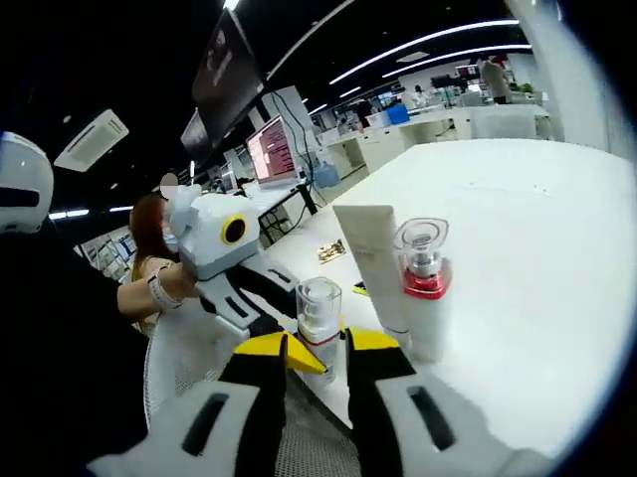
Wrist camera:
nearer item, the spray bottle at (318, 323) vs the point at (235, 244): The spray bottle at (318, 323).
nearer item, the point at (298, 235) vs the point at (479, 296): The point at (479, 296).
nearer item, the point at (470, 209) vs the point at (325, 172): The point at (470, 209).
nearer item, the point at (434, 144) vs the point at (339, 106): The point at (434, 144).
